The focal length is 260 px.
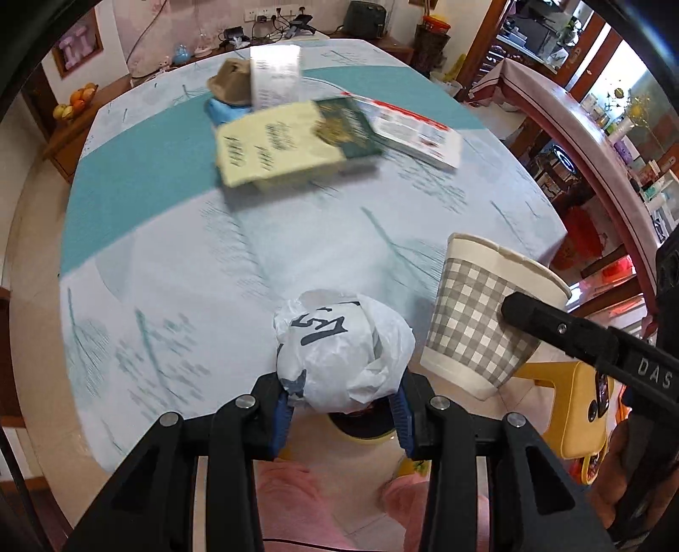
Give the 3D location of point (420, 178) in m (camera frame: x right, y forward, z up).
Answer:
(0.089, 0.256, 0.118)

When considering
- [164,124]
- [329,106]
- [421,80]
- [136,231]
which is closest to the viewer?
[136,231]

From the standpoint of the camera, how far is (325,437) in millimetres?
725

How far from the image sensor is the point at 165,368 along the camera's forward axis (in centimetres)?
16.2

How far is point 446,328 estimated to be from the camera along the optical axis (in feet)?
0.458

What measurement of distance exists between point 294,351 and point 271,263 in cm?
13.0

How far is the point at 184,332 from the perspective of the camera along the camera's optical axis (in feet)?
0.569

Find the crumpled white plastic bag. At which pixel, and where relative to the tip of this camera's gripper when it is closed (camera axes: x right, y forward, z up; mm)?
[343, 347], offset (2, -48, 15)

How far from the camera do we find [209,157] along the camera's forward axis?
0.767 feet

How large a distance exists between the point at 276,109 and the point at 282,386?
24.6 cm

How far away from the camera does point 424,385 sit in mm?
85

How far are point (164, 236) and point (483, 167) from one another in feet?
1.251

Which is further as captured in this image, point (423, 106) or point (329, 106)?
point (423, 106)

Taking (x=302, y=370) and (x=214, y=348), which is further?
(x=214, y=348)

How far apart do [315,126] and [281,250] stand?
123 millimetres

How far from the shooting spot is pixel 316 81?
0.313 metres

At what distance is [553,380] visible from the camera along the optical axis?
1.844 feet

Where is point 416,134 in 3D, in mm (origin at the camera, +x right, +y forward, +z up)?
(95, 269, 186)
